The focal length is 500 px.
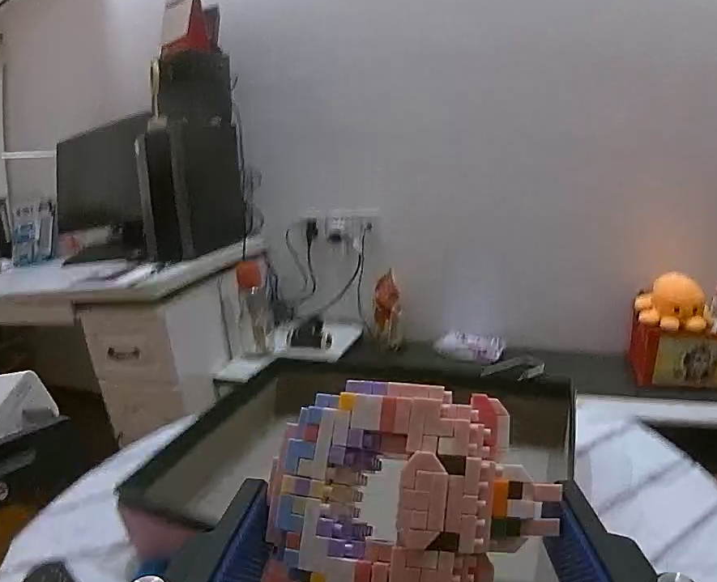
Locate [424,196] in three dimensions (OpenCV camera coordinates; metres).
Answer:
(0.176, -0.263, 1.356)

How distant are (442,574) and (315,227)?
1.416 metres

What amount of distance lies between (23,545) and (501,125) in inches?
51.39

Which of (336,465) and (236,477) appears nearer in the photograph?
(336,465)

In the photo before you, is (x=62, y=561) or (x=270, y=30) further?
(x=270, y=30)

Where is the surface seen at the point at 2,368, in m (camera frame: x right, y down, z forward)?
(-1.731, 0.297, 1.952)

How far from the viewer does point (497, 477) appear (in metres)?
0.097

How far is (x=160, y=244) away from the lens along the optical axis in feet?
4.144

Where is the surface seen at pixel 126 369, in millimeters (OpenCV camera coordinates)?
(-588, 179, 1158)

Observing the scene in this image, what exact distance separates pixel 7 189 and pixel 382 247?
187.8 cm

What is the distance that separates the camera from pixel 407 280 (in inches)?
56.44

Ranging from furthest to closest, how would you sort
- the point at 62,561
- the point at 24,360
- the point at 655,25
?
1. the point at 24,360
2. the point at 655,25
3. the point at 62,561

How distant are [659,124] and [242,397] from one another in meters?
1.236

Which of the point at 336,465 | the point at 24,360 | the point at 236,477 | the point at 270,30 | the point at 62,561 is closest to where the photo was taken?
the point at 336,465

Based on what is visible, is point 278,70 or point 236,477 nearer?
point 236,477

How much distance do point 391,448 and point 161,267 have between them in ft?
3.995

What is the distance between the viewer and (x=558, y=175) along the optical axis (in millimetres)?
1223

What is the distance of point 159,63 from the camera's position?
46.63 inches

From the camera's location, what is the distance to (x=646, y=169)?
1.139 metres

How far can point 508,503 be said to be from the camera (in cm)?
9.5

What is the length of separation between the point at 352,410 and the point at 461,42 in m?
1.337

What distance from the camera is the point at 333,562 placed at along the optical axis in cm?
9.1

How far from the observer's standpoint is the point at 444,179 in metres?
1.327
